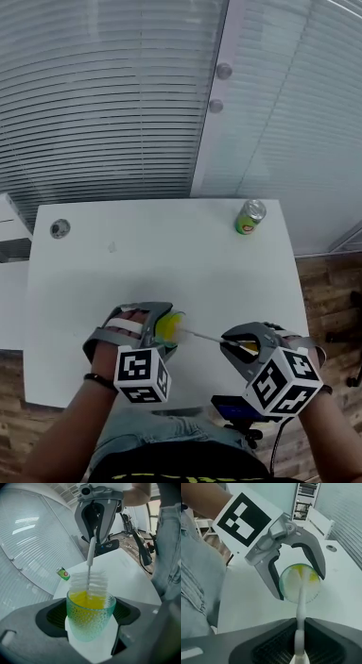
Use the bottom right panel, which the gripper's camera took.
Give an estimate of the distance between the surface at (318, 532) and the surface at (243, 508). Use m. 0.770 meters
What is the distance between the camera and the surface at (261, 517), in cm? 13.0 centimeters
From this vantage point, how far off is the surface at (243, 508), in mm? 122 millimeters
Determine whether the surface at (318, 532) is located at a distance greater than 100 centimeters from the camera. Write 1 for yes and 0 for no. 0
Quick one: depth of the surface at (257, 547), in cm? 17.5 centimeters
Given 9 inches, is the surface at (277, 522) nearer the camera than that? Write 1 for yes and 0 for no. 1
